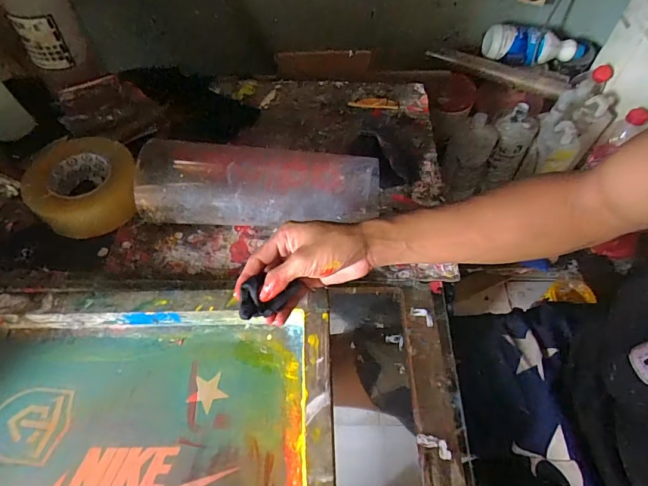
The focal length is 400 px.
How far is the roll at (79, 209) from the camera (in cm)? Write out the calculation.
Edge pixels: (20, 187), (133, 187)
Physical size ≈ 15.7 cm
Apparent size = 133 - 20 = 113 px
Depth = focal length × physical size / apparent size = 400 × 15.7 / 113 = 55.6 cm
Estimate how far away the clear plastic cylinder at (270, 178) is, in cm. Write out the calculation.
Edge pixels: (135, 179), (378, 190)
Physical size ≈ 31.3 cm
Apparent size = √((378 - 135)² + (190 - 179)²) = 243 px
Depth = focal length × physical size / apparent size = 400 × 31.3 / 243 = 51.5 cm
